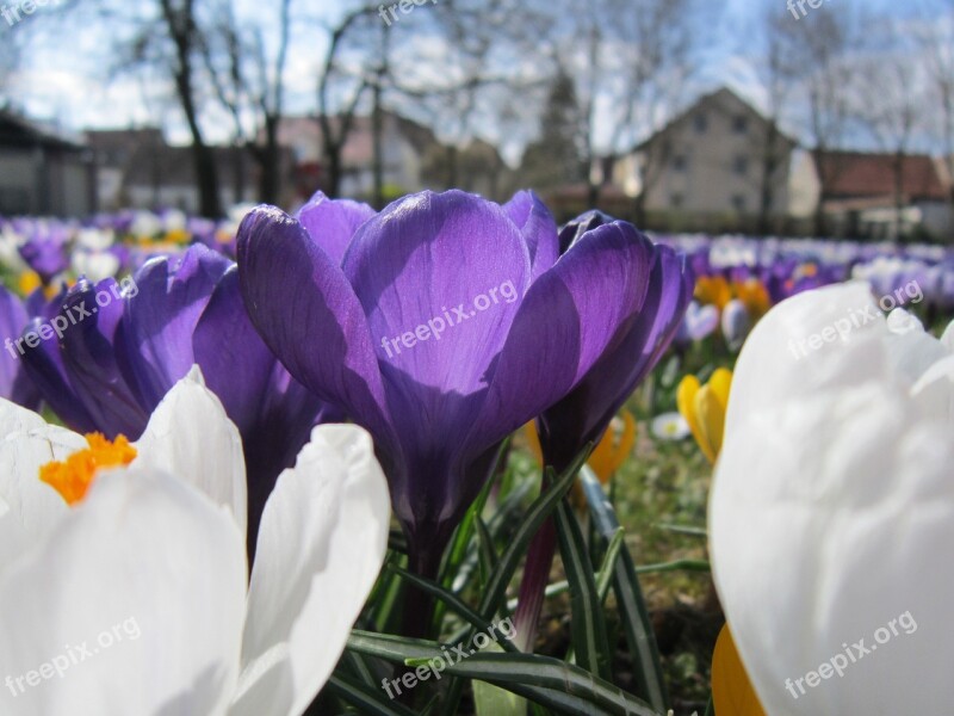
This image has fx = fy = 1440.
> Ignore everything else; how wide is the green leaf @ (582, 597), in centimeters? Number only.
0.4
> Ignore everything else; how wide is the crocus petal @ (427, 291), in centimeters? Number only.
2.0
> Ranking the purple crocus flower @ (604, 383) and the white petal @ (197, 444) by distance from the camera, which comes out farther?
purple crocus flower
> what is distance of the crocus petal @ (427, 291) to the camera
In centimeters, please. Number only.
19.1
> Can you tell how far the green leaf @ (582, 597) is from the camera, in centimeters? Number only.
21.9
